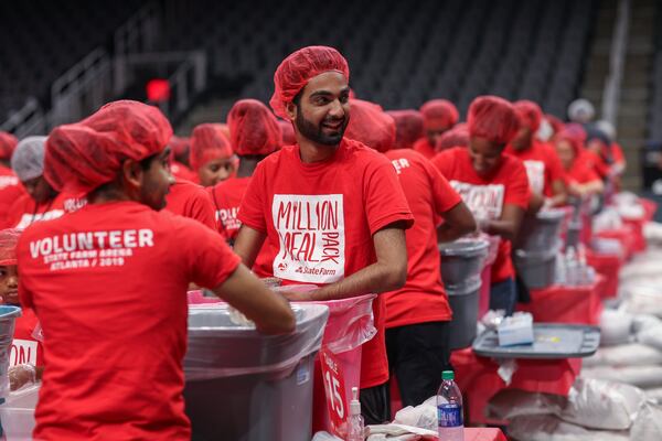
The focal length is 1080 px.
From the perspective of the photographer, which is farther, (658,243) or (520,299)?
(658,243)

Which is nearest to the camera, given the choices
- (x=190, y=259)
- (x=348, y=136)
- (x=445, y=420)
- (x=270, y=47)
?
(x=190, y=259)

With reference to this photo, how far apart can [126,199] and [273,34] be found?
46.8 feet

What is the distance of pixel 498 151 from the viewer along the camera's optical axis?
16.2 feet

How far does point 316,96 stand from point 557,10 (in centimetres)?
1425

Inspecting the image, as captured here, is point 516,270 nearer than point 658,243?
Yes

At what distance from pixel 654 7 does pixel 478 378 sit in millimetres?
14804

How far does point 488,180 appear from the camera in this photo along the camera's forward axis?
5043 mm

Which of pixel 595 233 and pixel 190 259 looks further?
pixel 595 233

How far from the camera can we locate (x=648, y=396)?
5379 millimetres

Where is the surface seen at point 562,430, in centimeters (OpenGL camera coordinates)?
(104, -95, -490)

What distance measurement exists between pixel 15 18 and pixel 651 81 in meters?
10.0

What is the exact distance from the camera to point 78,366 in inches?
85.8

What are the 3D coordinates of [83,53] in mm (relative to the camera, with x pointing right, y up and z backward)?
(-3683, 2485, -16109)

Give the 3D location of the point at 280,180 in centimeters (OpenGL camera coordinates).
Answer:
(-14, 11, -308)

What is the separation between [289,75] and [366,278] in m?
0.59

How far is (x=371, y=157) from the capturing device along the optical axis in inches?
118

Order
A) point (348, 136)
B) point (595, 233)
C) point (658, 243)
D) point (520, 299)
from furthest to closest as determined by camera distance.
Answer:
1. point (658, 243)
2. point (595, 233)
3. point (520, 299)
4. point (348, 136)

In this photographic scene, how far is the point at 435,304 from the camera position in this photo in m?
3.81

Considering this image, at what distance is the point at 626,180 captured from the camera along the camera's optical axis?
15477 mm

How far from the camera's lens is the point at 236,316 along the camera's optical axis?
245 centimetres

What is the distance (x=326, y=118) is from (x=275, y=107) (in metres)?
0.24

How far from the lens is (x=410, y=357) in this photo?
150 inches
